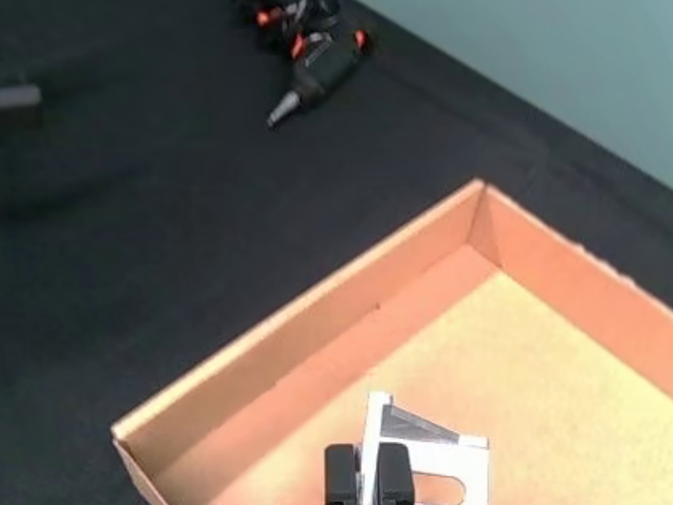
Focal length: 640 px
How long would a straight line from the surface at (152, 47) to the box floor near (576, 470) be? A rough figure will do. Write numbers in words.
fourteen inches

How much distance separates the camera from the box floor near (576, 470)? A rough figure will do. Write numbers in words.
ten inches

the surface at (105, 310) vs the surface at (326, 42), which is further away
the surface at (326, 42)

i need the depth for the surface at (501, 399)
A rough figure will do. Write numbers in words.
eleven inches

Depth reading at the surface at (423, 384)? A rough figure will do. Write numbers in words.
eleven inches

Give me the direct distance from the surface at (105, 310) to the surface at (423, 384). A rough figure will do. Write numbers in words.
six inches

